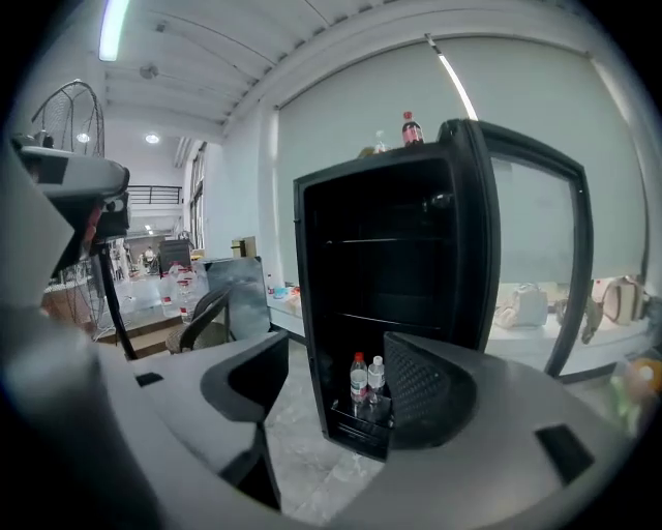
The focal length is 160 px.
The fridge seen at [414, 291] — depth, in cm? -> 54.6 centimetres
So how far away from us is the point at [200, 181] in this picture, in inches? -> 156.3 inches
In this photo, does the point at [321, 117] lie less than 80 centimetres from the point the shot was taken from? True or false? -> false
